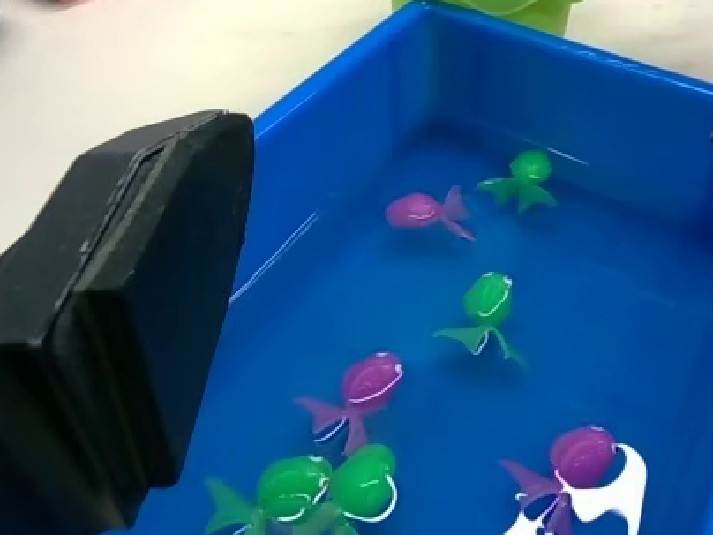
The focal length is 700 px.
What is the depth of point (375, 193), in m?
0.315
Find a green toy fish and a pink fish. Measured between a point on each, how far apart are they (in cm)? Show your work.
Green toy fish: pixel (293, 486), depth ≈ 20.5 cm
Pink fish: pixel (410, 212), depth ≈ 30.5 cm
Offset in the image plane ≈ 8.1 cm
Depth offset = 30.5 - 20.5 = 10.0 cm
Straight-line distance = √(offset in the image plane² + depth offset²) = √(8.1² + 10.0²) = 12.9 cm
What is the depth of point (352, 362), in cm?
24.8
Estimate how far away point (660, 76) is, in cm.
27.9
